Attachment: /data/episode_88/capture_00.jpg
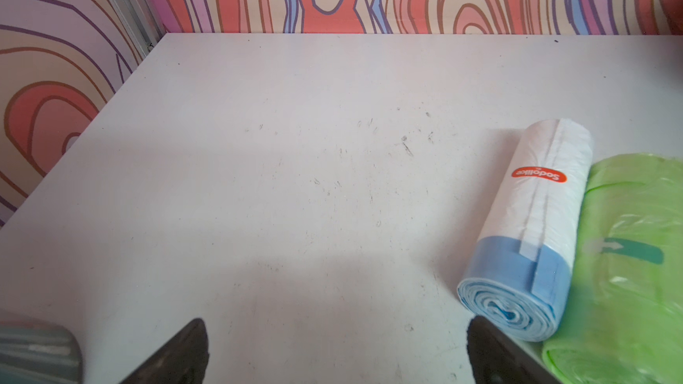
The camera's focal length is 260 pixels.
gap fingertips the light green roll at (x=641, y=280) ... 13.9 cm
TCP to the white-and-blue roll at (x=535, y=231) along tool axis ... 5.1 cm
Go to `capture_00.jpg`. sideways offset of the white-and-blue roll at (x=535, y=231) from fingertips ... Right by 10.5 cm
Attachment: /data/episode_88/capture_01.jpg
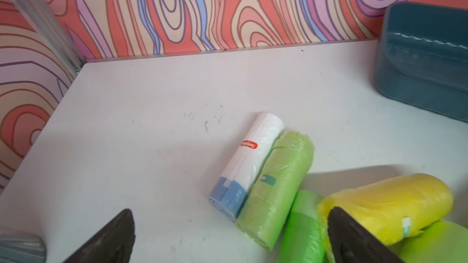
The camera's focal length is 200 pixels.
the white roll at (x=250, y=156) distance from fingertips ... 16.6 cm
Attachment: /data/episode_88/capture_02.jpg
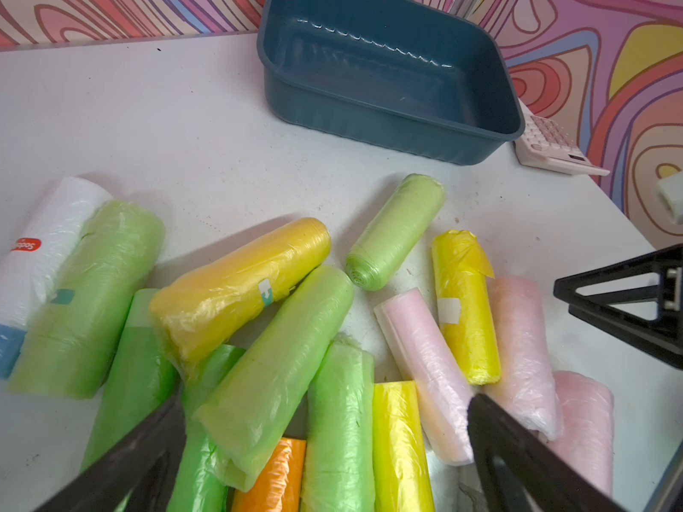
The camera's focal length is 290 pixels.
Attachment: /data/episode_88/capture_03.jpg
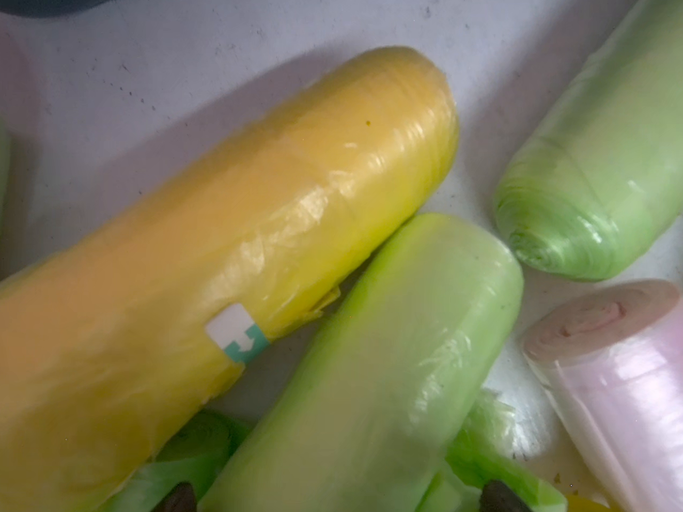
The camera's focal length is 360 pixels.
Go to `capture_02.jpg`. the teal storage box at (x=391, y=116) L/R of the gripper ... Right
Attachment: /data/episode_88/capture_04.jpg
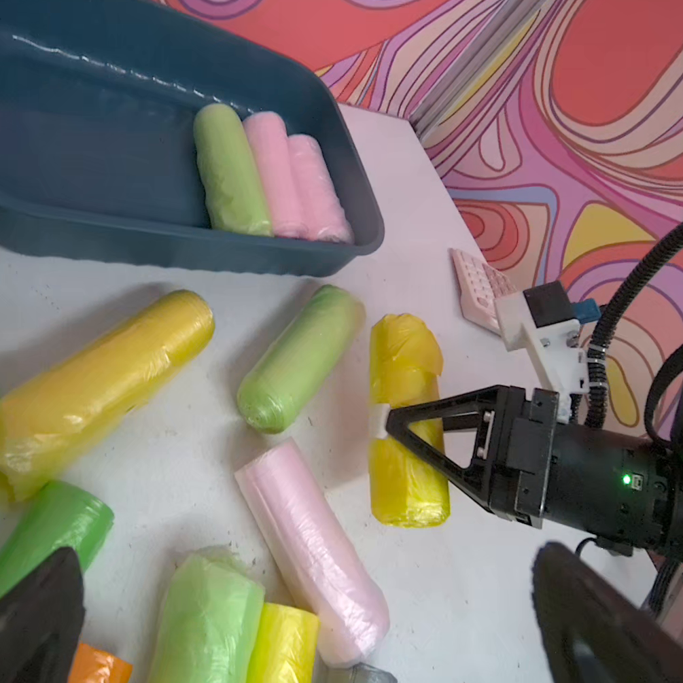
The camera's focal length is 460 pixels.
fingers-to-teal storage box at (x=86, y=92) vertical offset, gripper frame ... Up by 7.1 cm
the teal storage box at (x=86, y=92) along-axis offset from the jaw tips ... 39.5 cm
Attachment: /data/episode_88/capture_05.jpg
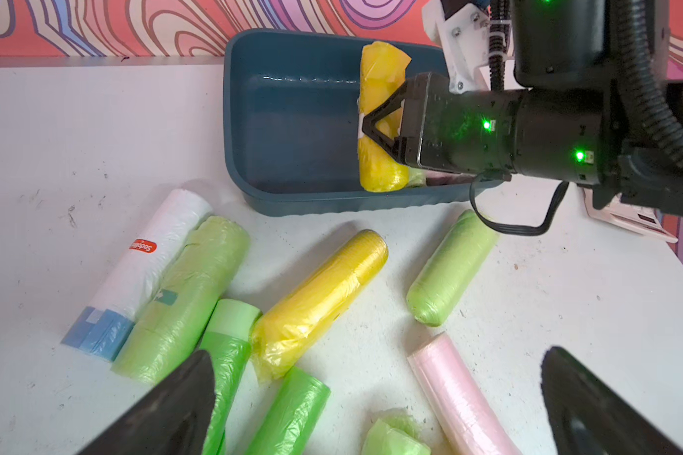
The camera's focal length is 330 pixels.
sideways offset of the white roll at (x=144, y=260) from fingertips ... Left by 20.3 cm
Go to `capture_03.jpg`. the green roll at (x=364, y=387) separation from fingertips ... 3.0 cm
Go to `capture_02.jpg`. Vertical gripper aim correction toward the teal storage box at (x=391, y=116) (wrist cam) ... Up
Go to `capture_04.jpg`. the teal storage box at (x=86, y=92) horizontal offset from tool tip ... Left by 19.7 cm
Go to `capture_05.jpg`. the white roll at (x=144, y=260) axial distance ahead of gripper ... 17.0 cm
